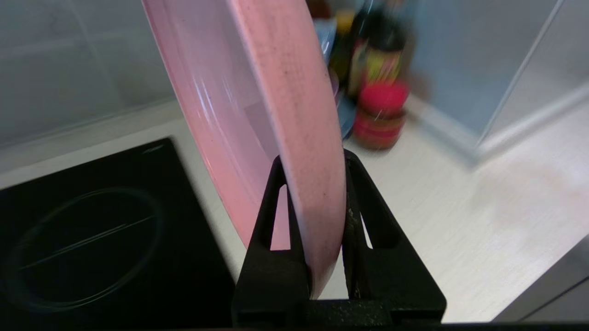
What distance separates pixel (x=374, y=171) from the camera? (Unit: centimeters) approx. 50.8 cm
